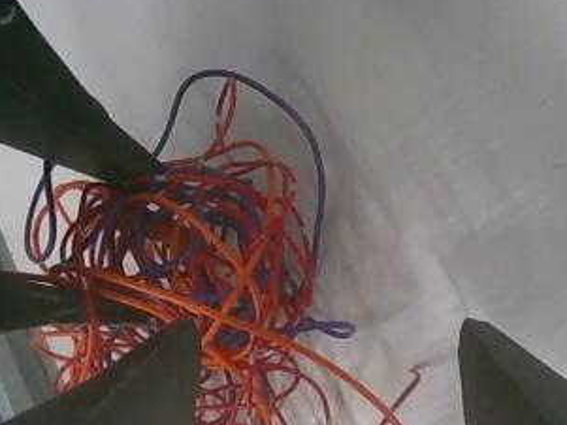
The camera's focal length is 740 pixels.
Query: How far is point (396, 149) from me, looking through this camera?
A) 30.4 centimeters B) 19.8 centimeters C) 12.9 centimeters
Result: B) 19.8 centimeters
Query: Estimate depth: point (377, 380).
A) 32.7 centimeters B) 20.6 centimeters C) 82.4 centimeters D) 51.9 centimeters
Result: B) 20.6 centimeters
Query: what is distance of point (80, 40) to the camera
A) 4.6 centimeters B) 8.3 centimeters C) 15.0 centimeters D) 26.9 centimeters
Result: D) 26.9 centimeters
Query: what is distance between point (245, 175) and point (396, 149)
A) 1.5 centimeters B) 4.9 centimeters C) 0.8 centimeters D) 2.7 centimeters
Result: B) 4.9 centimeters
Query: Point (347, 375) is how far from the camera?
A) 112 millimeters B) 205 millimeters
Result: B) 205 millimeters
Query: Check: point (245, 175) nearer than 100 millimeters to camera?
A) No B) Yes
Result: A) No
